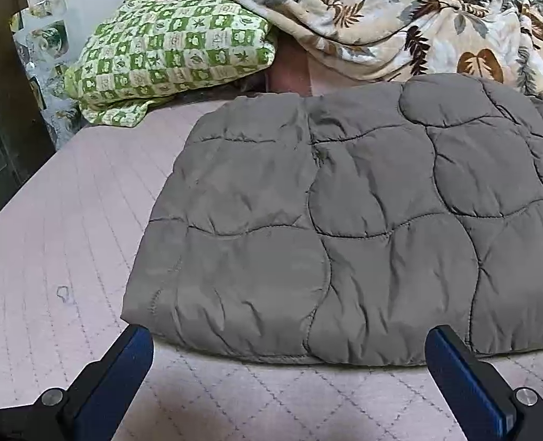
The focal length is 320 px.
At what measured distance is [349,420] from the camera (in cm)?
17.1

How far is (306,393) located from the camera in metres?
0.190

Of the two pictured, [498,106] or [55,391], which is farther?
[498,106]

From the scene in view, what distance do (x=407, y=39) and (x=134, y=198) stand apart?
598 millimetres

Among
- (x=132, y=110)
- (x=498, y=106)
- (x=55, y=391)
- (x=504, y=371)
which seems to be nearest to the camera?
(x=55, y=391)

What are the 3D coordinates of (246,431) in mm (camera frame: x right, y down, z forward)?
(-18, 134, 174)

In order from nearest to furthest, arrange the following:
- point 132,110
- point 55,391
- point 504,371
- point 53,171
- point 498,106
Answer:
point 55,391 < point 504,371 < point 498,106 < point 53,171 < point 132,110

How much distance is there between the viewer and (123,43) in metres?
0.592

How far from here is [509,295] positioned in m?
0.150

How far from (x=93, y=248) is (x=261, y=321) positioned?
0.264 metres

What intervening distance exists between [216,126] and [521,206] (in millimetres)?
272

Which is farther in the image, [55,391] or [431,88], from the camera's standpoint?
[431,88]

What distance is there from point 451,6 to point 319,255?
2.431ft

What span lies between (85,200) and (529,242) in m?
0.539

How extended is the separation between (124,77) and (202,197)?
0.547 metres

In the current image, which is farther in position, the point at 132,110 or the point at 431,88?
the point at 132,110

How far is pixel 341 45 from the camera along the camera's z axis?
1.850 ft

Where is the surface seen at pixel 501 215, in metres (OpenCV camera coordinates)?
(0.154, -0.005, 0.178)

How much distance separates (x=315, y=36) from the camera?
557mm

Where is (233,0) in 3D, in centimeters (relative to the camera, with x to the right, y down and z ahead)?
(-8.4, -45.1, 54.9)

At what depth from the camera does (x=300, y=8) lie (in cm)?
54.1

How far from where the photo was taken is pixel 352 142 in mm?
251

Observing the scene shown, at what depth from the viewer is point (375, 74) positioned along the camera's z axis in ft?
1.923
